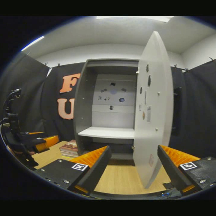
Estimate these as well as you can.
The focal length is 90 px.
In the depth comparison of the point at (104, 145) and the point at (127, 154), the closer one is the point at (127, 154).
Looking through the camera, the point at (170, 170) is about 55 mm away.
The image puts the point at (83, 96) at a depth of 655 mm.
The depth at the point at (101, 94) is 888 mm.
The z-distance from the camera to the point at (94, 110) is 892 mm.
